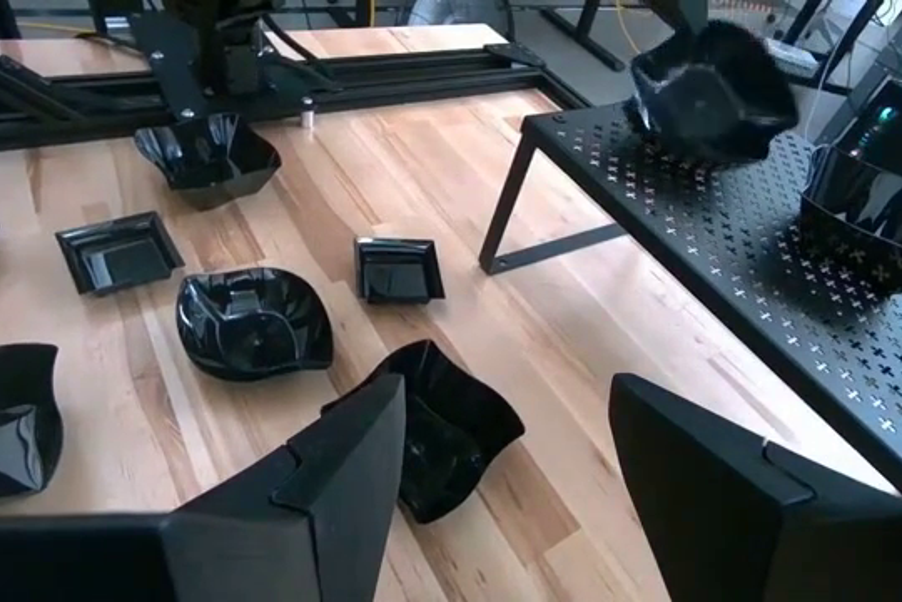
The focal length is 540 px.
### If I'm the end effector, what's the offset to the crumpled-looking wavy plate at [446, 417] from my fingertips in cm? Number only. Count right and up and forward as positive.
[-2.2, -13.1, 19.5]

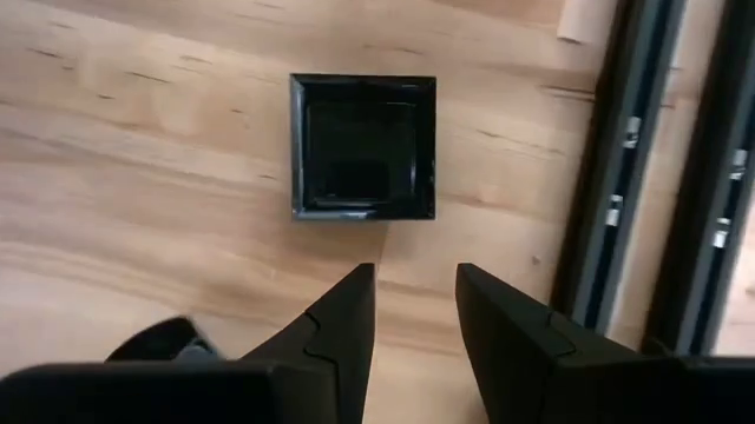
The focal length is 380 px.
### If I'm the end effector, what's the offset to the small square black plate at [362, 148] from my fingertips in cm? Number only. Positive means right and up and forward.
[-2.1, 2.1, 8.0]

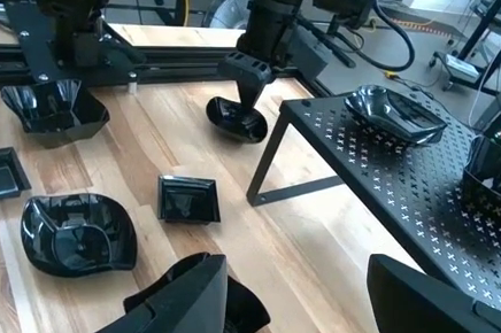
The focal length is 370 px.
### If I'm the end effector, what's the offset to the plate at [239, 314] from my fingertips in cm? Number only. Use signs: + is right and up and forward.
[-3.4, -13.8, 16.2]

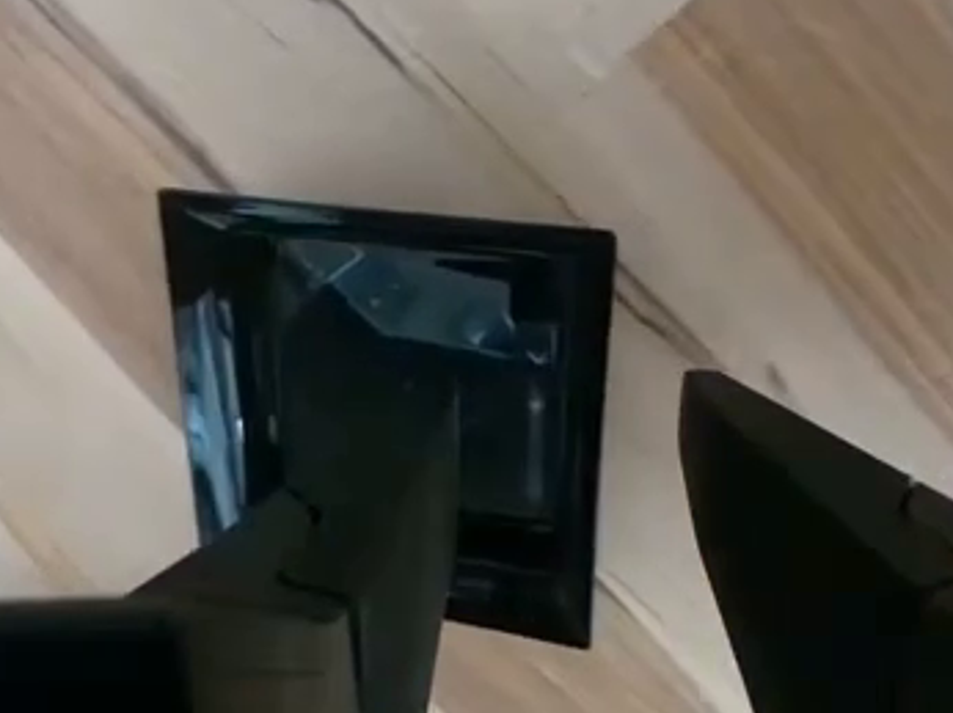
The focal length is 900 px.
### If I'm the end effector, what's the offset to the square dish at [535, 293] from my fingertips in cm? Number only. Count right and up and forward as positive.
[-0.5, 0.5, 2.1]

